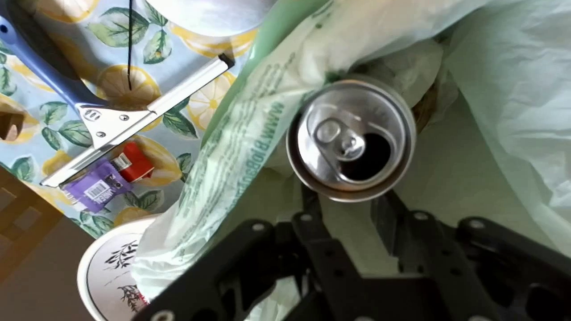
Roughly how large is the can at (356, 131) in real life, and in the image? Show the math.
Physical size ≈ 5.5 cm
Opposite edges: (322, 194), (383, 84)
Size in the image = √((383 - 322)² + (194 - 84)²) = 126 px
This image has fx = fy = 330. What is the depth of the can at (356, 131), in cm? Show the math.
Depth = focal length · physical size / size in the image = 330 · 5.5 / 126 = 14.4 cm
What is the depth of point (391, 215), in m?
0.14
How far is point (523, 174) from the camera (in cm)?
19.2
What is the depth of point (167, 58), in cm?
33.3
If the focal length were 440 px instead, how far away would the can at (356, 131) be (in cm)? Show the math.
Depth = focal length · physical size / size in the image = 440 · 5.5 / 126 = 19.2 cm
